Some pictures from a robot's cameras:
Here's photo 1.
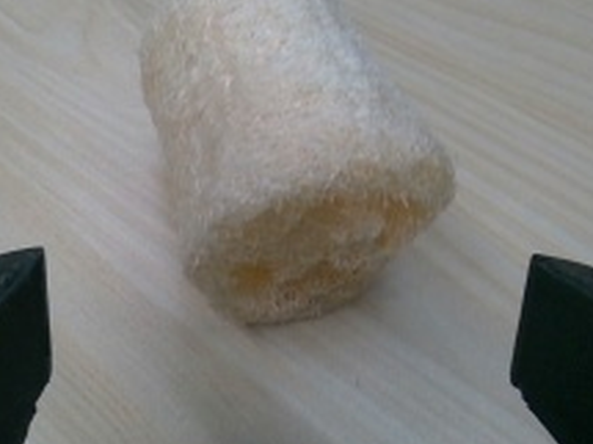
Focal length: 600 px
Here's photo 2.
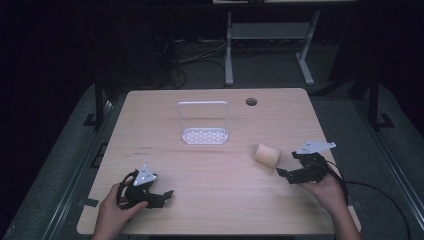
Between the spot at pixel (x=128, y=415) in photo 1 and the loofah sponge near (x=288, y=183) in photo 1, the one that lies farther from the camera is the spot at pixel (x=128, y=415) in photo 1.
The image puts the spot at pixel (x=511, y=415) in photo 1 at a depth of sixteen centimetres.
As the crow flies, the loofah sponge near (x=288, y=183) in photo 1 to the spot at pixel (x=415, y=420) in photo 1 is eight centimetres.
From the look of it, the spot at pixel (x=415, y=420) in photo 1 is fifteen centimetres from the camera.
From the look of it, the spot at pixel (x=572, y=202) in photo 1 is twenty centimetres from the camera.
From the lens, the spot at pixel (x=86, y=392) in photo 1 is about fifteen centimetres away.
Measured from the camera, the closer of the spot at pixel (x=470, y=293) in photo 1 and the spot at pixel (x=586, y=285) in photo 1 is the spot at pixel (x=586, y=285) in photo 1.
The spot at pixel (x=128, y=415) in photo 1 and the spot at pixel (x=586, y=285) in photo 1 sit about eleven centimetres from each other.
